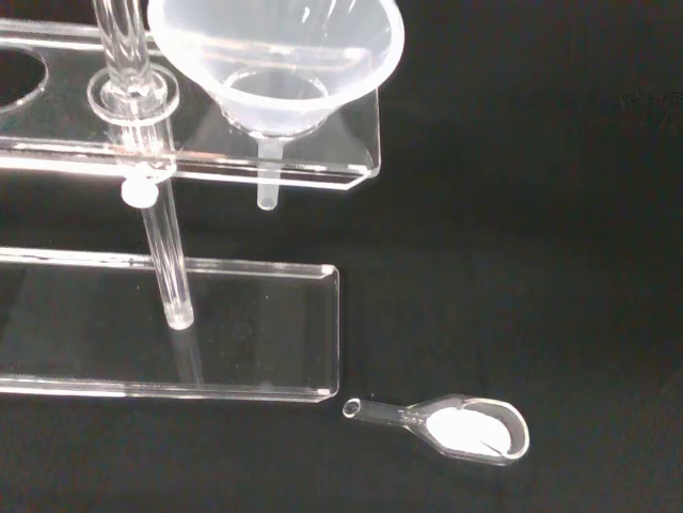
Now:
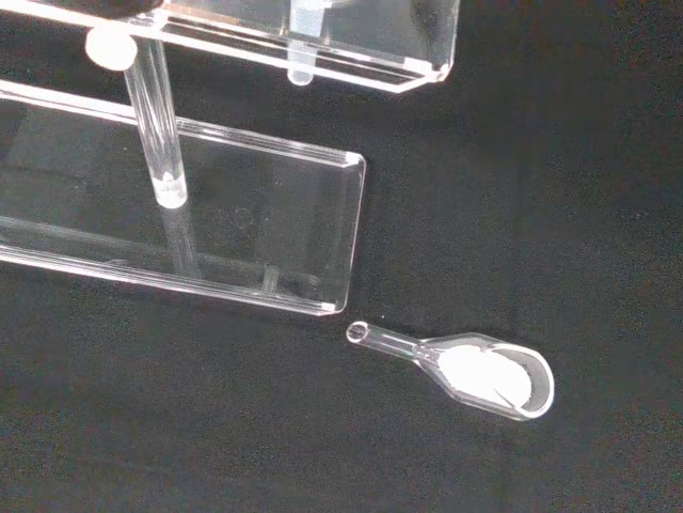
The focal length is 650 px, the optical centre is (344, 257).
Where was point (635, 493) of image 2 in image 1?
out of view
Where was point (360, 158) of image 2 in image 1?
[333, 269]
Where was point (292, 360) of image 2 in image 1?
[299, 442]
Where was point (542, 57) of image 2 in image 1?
[468, 172]
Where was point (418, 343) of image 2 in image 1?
[405, 410]
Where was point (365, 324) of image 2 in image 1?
[358, 400]
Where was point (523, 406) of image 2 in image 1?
[508, 452]
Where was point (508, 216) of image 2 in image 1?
[464, 297]
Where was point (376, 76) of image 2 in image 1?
[328, 179]
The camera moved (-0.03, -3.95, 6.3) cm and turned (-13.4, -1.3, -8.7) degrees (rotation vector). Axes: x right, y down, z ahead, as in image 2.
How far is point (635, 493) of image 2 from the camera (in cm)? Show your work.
In image 1: out of view, so can't triangulate
Depth by eye ≈ 33.1 cm
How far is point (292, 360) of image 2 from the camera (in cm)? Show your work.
In image 1: (299, 442)
Lens distortion: small
Corrected for the turn = (299, 442) rotated by (13.4, 1.3, 8.7) degrees = (300, 278)
Parallax in y = 278 - 360 = -82 px
Pixels from centre = 278 - 257 = 21 px
Depth = (focal length * move down - pixels from centre * move ahead) / parallax = (650 * (-3.95) - 21 * 6.3) / (-82) = (-2567.5 - 132.3) / (-82) = -2699.8 / (-82) = 32.9 cm
